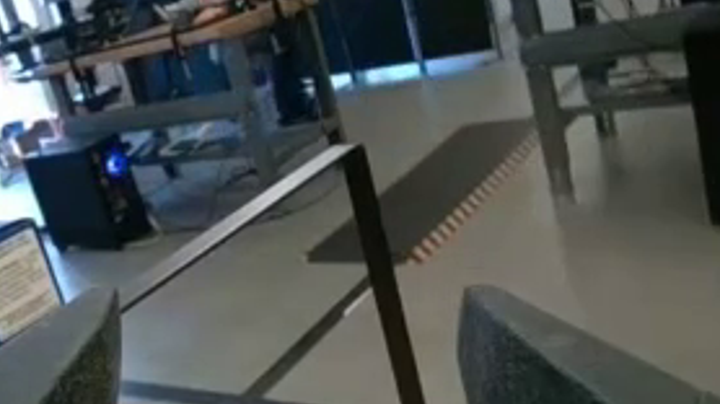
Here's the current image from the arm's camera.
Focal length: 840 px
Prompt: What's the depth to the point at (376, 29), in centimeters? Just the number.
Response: 432.9

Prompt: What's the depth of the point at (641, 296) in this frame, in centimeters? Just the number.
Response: 212.5

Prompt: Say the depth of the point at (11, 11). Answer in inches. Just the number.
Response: 179.4

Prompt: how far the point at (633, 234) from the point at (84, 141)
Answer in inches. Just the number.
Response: 82.7

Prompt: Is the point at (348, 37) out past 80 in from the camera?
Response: yes

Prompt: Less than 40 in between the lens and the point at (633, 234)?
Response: no

